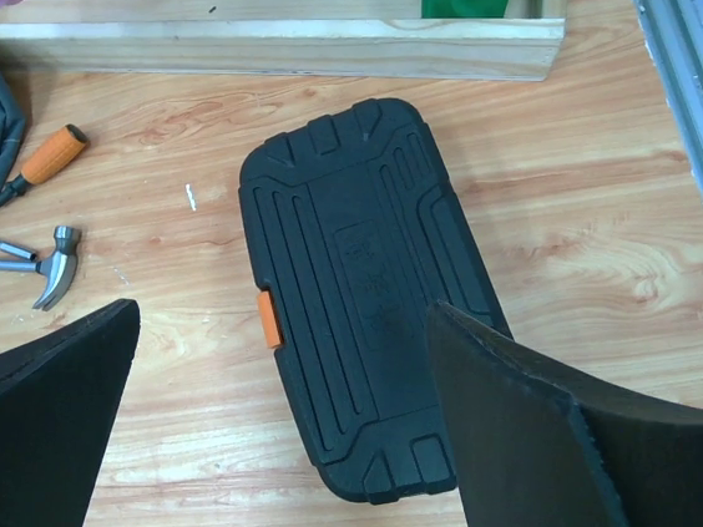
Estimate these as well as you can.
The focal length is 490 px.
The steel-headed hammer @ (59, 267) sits 32.7 cm from the gripper's fingertips.
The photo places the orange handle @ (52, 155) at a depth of 43.1 cm.
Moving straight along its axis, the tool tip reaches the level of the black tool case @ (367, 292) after 9.2 cm.
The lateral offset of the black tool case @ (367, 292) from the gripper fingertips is 4.7 cm right.
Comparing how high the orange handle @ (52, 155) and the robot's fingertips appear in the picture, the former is higher.
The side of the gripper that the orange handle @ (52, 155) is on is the left.
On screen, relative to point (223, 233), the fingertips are lower.
